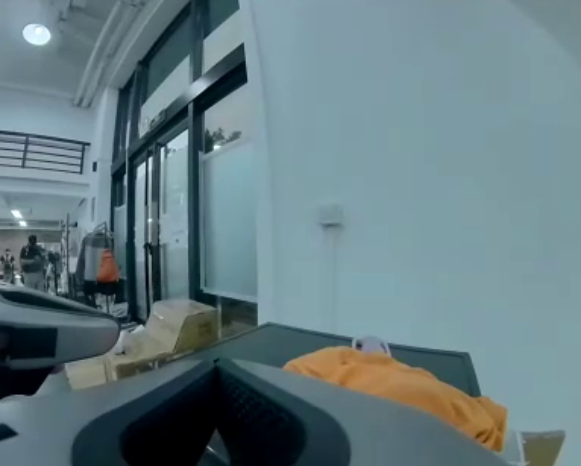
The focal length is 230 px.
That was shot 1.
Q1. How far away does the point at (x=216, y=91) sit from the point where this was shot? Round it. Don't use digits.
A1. one hundred eighty-seven centimetres

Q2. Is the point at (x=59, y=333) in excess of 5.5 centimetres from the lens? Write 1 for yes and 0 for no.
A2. 1

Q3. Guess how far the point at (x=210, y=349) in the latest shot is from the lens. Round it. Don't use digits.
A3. fifty-one centimetres

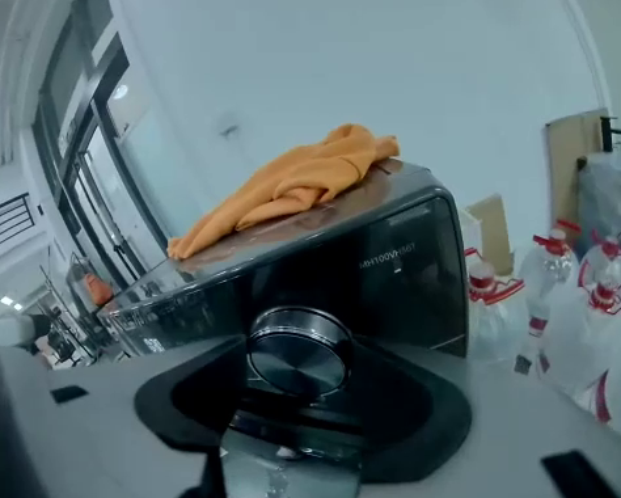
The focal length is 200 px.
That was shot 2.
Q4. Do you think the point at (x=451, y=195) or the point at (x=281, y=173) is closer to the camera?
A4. the point at (x=451, y=195)

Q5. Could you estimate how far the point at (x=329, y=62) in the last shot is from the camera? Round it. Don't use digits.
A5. fifty-eight centimetres

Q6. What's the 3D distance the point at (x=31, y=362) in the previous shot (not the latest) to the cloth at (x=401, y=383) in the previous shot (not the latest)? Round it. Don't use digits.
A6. forty-one centimetres

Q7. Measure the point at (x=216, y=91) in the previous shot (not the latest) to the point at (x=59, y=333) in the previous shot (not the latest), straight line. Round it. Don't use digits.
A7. two hundred thirty-one centimetres

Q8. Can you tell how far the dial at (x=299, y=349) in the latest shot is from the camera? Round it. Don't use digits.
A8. ten centimetres

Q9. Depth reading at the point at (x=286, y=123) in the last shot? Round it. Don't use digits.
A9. seventy-three centimetres

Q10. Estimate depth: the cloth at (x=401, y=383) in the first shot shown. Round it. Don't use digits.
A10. thirty centimetres

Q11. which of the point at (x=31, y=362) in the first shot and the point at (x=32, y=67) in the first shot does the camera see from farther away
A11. the point at (x=32, y=67) in the first shot

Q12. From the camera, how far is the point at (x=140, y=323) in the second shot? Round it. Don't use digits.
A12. sixteen centimetres

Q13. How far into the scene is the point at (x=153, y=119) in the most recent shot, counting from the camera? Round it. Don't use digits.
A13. one hundred eight centimetres

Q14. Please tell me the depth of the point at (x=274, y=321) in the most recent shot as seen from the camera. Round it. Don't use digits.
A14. ten centimetres

